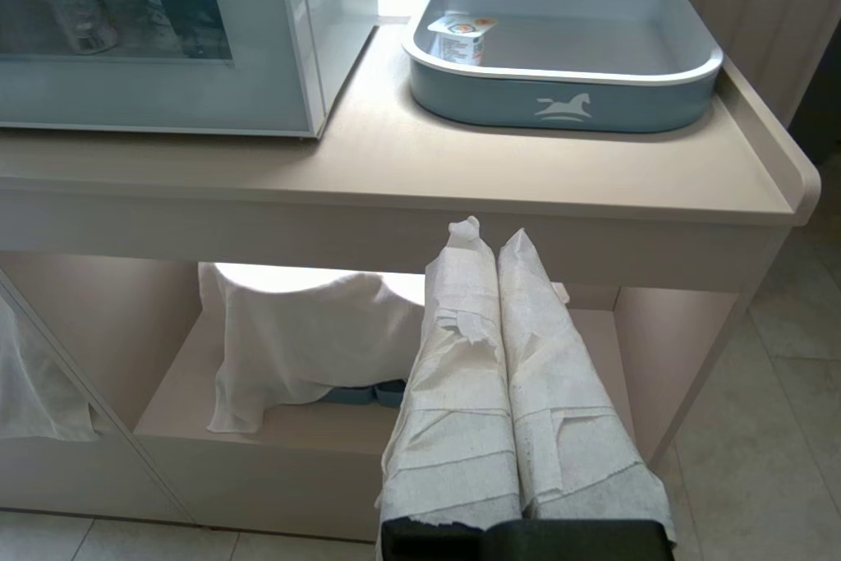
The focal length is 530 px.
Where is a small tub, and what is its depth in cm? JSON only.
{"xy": [608, 48], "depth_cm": 70.0}
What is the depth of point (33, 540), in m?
1.108
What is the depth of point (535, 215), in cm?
47.1
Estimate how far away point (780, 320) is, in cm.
154.0
